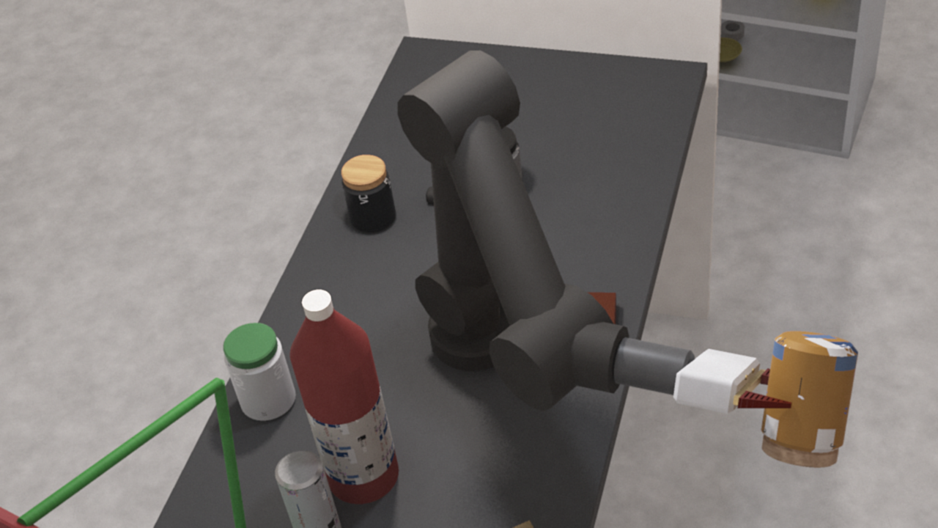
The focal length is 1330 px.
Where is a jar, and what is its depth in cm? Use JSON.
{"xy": [259, 371], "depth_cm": 161.7}
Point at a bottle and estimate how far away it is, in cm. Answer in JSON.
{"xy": [344, 402], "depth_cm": 144.9}
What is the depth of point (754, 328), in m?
2.586
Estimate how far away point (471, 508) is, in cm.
156.4
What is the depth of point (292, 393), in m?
1.691
